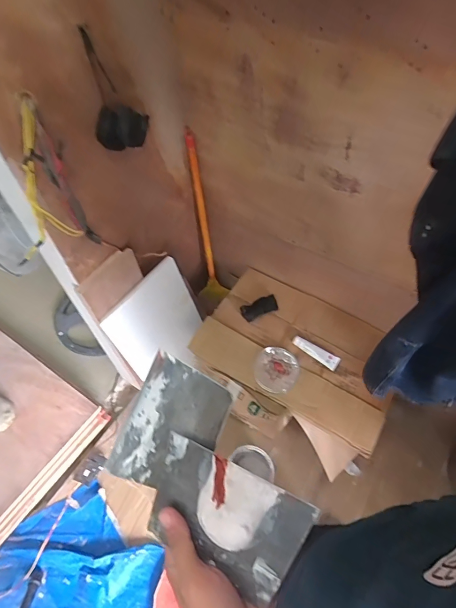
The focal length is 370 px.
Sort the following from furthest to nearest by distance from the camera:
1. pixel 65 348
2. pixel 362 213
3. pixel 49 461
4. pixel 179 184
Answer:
pixel 65 348 → pixel 49 461 → pixel 179 184 → pixel 362 213

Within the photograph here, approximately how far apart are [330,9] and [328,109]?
0.197m

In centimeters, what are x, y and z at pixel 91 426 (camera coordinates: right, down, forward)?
(-54.1, 48.5, 146.9)

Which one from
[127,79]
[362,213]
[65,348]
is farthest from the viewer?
[65,348]

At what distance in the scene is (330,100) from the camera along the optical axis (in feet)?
2.825

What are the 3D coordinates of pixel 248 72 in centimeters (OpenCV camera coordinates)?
(5.2, -57.6, 92.0)

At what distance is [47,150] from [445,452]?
170.6cm

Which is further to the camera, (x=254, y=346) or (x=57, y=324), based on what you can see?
(x=57, y=324)

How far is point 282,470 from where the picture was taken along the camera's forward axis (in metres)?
1.422

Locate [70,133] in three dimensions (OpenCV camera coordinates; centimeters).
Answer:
(-34.7, -37.3, 81.3)

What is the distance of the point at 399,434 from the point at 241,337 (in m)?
0.807

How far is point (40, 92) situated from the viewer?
2.396 ft

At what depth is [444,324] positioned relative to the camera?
0.580m

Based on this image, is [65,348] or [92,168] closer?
[92,168]

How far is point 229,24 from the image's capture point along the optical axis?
85.0 centimetres

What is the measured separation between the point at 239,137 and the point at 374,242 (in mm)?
512

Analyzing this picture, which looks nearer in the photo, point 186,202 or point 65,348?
point 186,202

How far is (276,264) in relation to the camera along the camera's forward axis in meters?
1.407

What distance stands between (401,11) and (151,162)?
0.698 m

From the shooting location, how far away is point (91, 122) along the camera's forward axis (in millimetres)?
850

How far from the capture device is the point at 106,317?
112.7 centimetres

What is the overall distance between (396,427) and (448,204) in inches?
52.16

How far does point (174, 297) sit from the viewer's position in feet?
4.380
